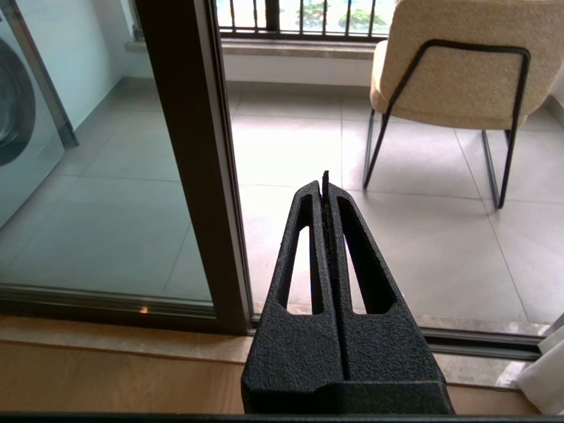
**How far does point (435, 278) sit from point (525, 373)? Answer in cm. Round it.**
Around 43 cm, point to point.

**Q: distance between point (322, 122) and point (276, 49)? Answer in cm. Round it.**
50 cm

**what depth is point (322, 122) at
Answer in cm. Round it.**
Its depth is about 212 cm.

